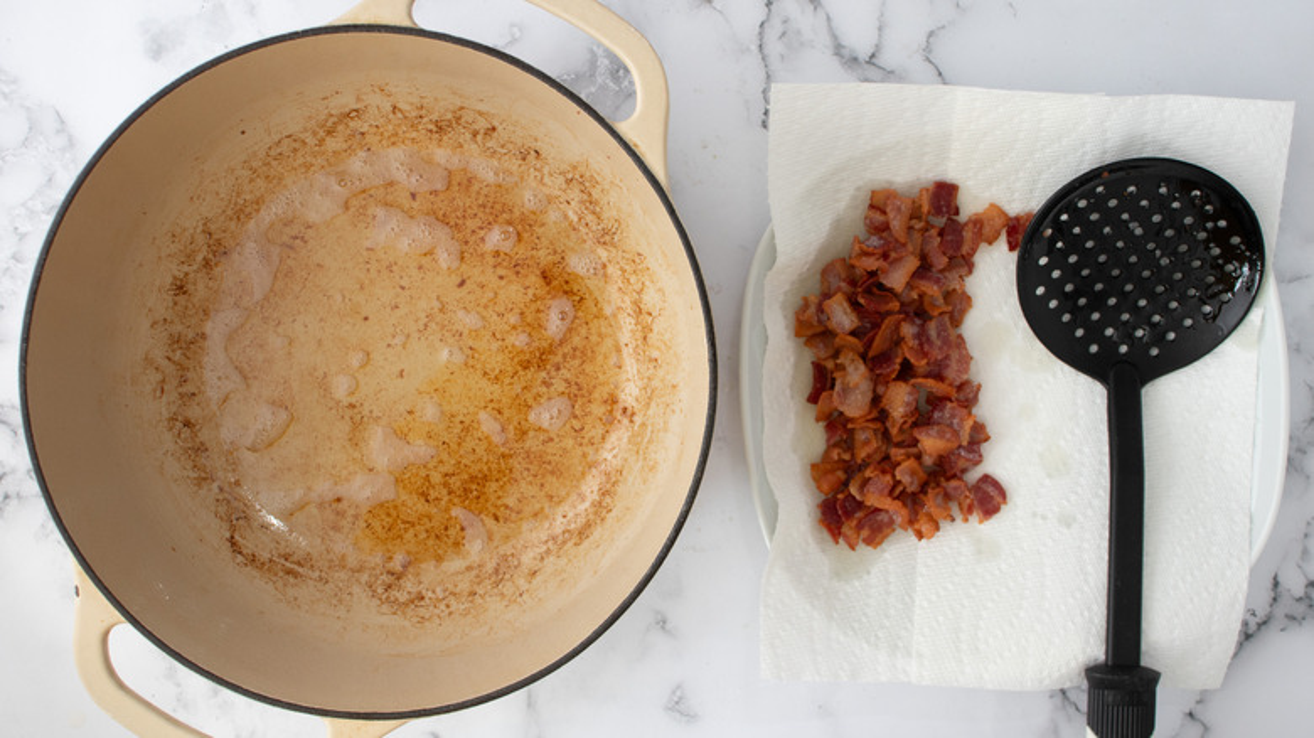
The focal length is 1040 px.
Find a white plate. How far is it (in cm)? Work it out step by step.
Location: (1265, 405)
Endpoints: (740, 379), (1286, 425)
Apparent size = √((1286 - 740)² + (425 - 379)²) = 548 px
True size ≈ 25.4 cm
Distance = focal length · true size / apparent size = 1040 · 25.4 / 548 = 48.2 cm
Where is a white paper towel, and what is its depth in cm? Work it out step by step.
Location: (1025, 403)
Endpoints: (994, 95), (1020, 686)
Apparent size = √((1020 - 994)² + (686 - 95)²) = 592 px
True size ≈ 28.0 cm
Distance = focal length · true size / apparent size = 1040 · 28.0 / 592 = 49.2 cm
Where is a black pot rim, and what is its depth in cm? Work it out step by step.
Location: (312, 706)
Endpoints: (135, 110), (600, 636)
Apparent size = √((600 - 135)² + (636 - 110)²) = 702 px
True size ≈ 30.2 cm
Distance = focal length · true size / apparent size = 1040 · 30.2 / 702 = 44.7 cm
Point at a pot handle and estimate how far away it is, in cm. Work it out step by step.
Location: (133, 701)
Endpoints: (73, 647), (383, 735)
Apparent size = √((383 - 73)² + (735 - 647)²) = 322 px
True size ≈ 14.1 cm
Distance = focal length · true size / apparent size = 1040 · 14.1 / 322 = 45.5 cm
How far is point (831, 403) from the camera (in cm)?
47.8
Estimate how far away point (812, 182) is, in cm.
47.6
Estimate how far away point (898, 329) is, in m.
0.482
